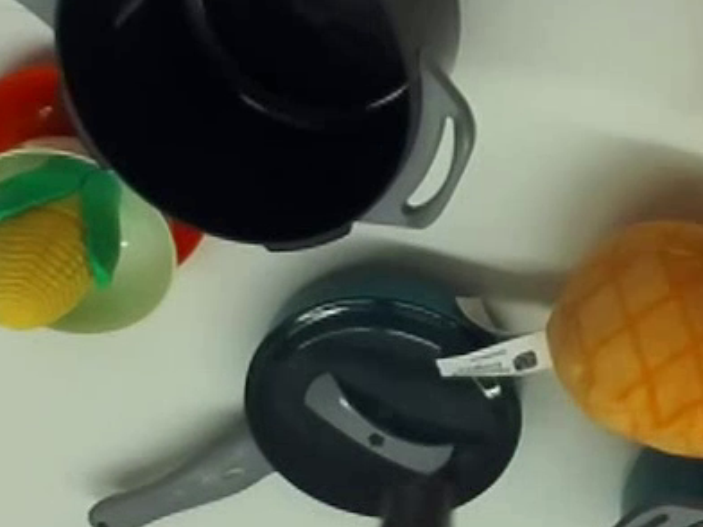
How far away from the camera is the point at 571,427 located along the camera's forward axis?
559 mm

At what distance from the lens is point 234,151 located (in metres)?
0.475

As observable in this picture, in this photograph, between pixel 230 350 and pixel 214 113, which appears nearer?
pixel 214 113

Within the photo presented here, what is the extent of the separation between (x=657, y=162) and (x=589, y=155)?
0.086 ft

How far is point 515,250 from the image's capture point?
0.524m

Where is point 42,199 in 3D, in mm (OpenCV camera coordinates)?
(-105, -21, 481)

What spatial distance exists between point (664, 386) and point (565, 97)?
0.377 ft

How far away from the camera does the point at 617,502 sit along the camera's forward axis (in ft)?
1.894

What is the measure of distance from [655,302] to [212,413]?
22.2cm

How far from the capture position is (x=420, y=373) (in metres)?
0.521

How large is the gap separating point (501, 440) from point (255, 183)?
15.2cm

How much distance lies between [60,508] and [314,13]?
28.1cm

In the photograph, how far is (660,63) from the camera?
0.474 m

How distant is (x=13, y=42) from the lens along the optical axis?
0.515 metres

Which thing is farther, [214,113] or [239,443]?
[239,443]

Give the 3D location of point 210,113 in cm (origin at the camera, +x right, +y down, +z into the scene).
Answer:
(-4.8, -5.2, 48.2)

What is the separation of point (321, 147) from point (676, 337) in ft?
0.471

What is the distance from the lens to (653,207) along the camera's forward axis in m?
0.504

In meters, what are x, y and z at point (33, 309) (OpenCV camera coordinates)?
(-0.108, 0.017, 0.475)

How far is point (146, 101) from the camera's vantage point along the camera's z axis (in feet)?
1.514
